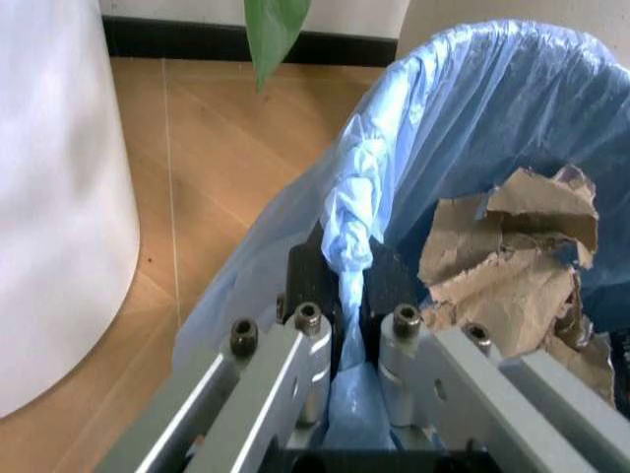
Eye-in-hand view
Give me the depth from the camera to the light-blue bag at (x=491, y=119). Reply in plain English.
I'd say 17.6 cm.
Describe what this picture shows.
A gripper is holding the twisted edge of a light-blue plastic bag that has torn brown cardboard or paper inside, with a wood-look floor and a white rounded object to the left.
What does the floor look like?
Light brown and wood-look
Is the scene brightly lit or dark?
Brightly lit
